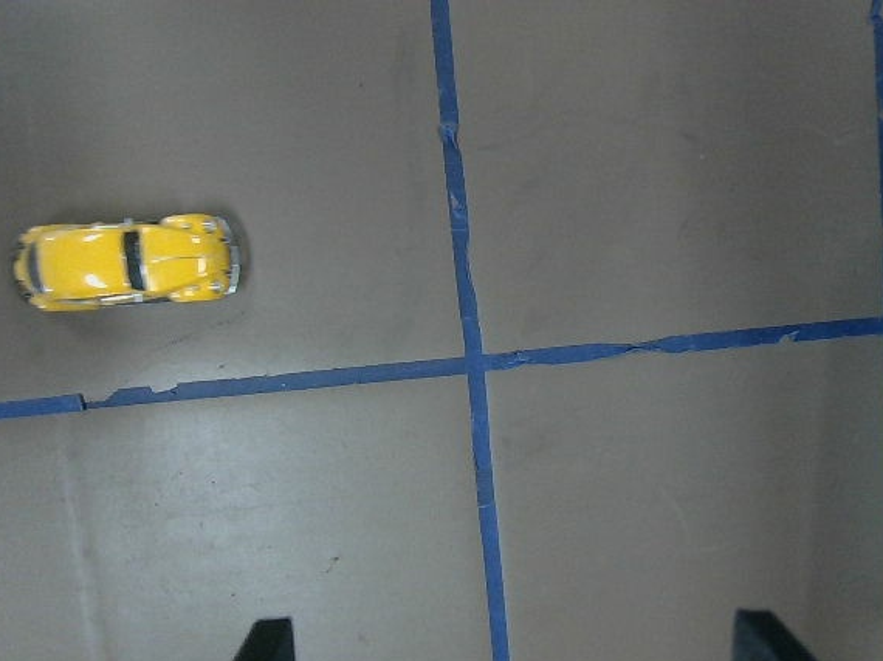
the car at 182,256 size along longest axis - 5 inches.
